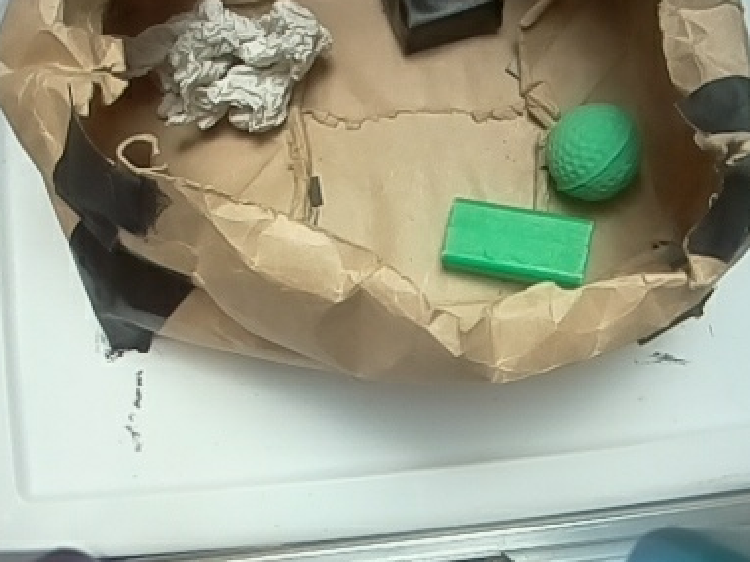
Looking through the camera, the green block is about 28.5 cm away.
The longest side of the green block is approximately 6.2 cm.
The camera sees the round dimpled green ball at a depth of 27.1 cm.
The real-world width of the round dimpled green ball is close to 3.9 cm.
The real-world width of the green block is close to 3.0 cm.
